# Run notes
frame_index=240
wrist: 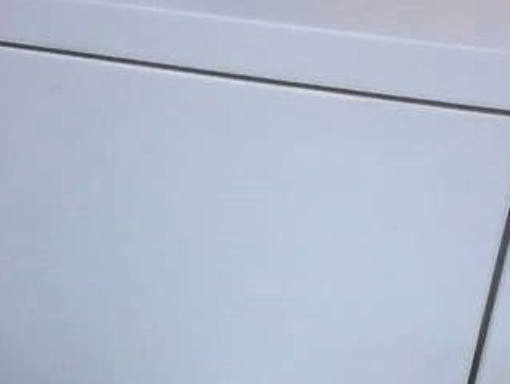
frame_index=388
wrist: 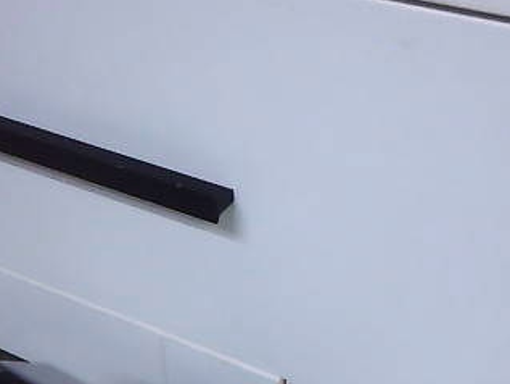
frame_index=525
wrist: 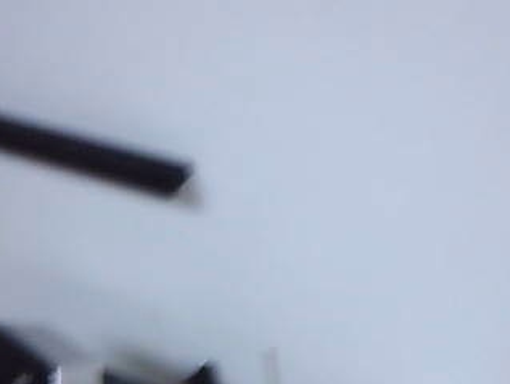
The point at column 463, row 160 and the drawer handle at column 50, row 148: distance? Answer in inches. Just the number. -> 7
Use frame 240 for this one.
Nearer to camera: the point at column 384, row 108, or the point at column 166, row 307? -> point at column 384, row 108
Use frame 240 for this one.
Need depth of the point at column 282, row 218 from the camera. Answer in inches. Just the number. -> 10
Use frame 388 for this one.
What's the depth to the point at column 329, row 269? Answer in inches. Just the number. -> 12
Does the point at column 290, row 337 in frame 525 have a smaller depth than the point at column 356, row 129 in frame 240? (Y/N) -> N
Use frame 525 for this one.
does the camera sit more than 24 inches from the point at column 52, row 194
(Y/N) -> N
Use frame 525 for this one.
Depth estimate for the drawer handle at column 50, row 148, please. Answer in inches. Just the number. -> 13
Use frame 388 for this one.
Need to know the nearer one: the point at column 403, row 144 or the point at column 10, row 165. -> point at column 403, row 144
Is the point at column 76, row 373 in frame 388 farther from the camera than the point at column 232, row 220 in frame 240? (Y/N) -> Y
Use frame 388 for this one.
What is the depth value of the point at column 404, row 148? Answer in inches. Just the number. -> 10
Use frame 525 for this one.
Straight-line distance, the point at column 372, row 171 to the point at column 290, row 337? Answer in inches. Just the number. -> 4
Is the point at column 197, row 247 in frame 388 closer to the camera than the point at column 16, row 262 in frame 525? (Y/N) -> Y
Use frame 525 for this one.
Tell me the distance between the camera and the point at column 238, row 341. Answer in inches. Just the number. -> 14
